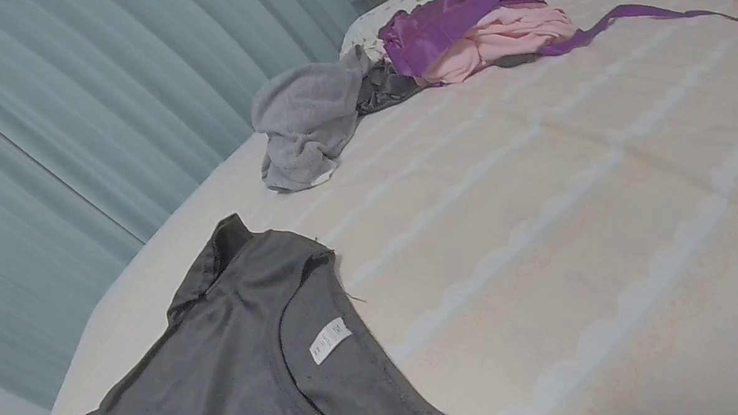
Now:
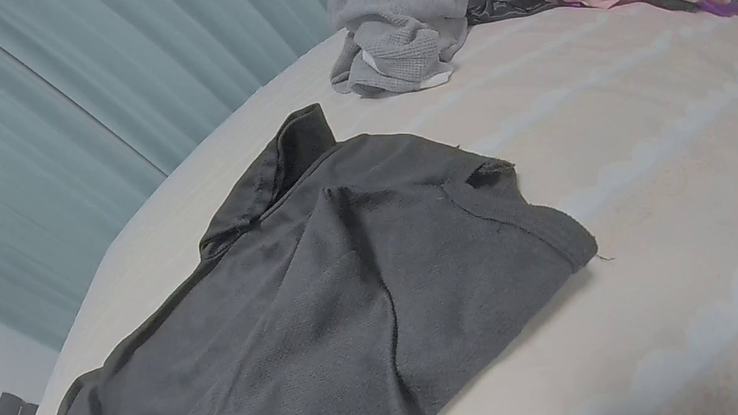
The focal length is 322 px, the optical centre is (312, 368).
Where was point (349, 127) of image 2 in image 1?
[265, 220]
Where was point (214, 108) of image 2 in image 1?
[182, 181]
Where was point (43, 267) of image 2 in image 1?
[31, 329]
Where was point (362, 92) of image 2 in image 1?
[276, 189]
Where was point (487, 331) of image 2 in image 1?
[301, 352]
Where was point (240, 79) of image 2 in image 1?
[203, 153]
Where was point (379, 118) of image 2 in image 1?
[284, 212]
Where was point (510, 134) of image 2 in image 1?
[346, 225]
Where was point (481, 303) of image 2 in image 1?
[301, 338]
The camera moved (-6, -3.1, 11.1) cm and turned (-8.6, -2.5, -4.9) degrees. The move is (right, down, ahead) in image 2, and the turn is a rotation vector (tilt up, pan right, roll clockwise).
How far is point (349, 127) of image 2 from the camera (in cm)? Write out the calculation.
Match in image 1: (265, 220)
Lens distortion: too large to triangulate
Depth ≈ 26.1 cm
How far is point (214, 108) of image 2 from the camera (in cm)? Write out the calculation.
Match in image 1: (182, 181)
Lens distortion: too large to triangulate
Depth ≈ 110.0 cm
